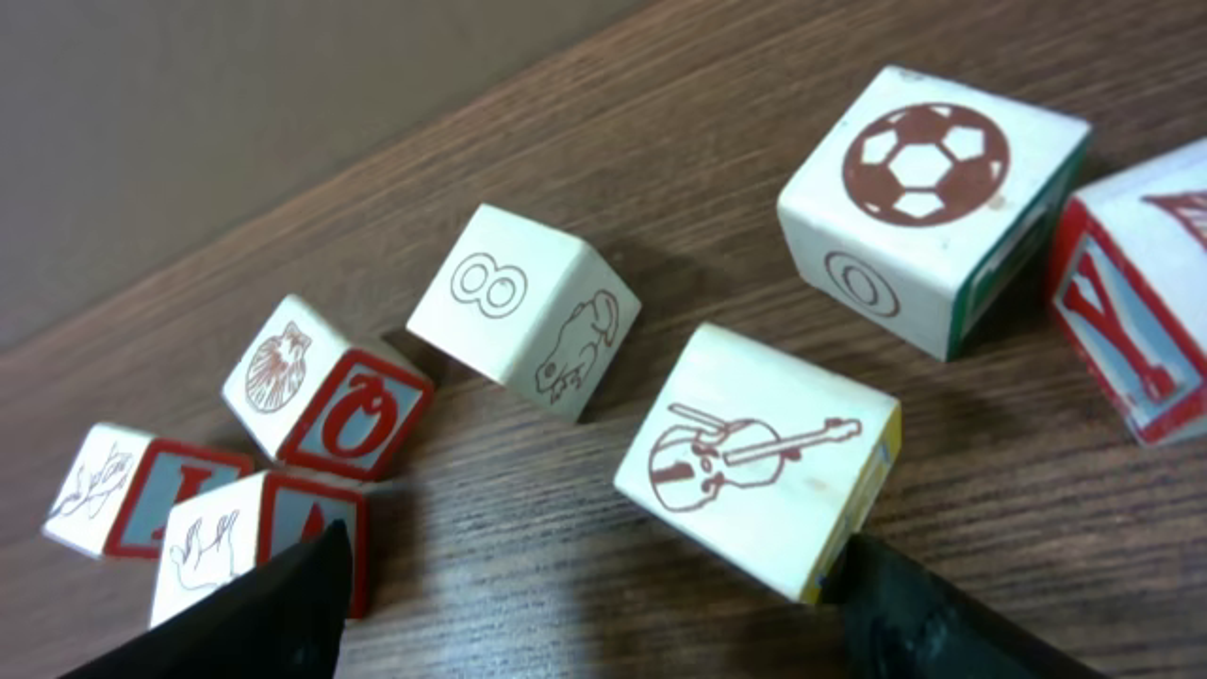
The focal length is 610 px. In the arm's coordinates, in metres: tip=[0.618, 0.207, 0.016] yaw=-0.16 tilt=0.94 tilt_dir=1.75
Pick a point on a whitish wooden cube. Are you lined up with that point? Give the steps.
Whitish wooden cube: pixel (925, 195)
Going straight down, the gripper lands at: (652, 574)
Offset right in the image ≈ 0.056 m
Offset up in the image ≈ 0.049 m
Image right, in the arm's axes = (cos(yaw), sin(yaw)) = (cos(-0.16), sin(-0.16)) = (0.987, -0.159)
Image up, in the arm's axes = (-sin(yaw), cos(yaw)) = (0.159, 0.987)
Move = offset right * image right + offset up * image up = 0.056 * (0.987, -0.159) + 0.049 * (0.159, 0.987) = (0.063, 0.039) m
Target = tip + move = (0.618, 0.207) + (0.063, 0.039) = (0.681, 0.246) m
Distance to move = sqrt(0.063^2 + 0.039^2) = 0.074 m
Lined up (within 0.02 m)? 0.074 >= 0.02, so no
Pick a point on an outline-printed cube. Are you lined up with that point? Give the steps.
Outline-printed cube: pixel (140, 472)
Going straight down, the gripper lands at: (652, 574)
Offset right in the image ≈ -0.124 m
Offset up in the image ≈ 0.025 m
Image right, in the arm's axes = (cos(yaw), sin(yaw)) = (cos(-0.16), sin(-0.16)) = (0.987, -0.159)
Image up, in the arm's axes = (-sin(yaw), cos(yaw)) = (0.159, 0.987)
Move = offset right * image right + offset up * image up = -0.124 * (0.987, -0.159) + 0.025 * (0.159, 0.987) = (-0.118, 0.044) m
Target = tip + move = (0.618, 0.207) + (-0.118, 0.044) = (0.500, 0.251) m
Distance to move = sqrt((-0.118)^2 + 0.044^2) = 0.126 m
Lined up (within 0.02 m)? 0.126 >= 0.02, so no
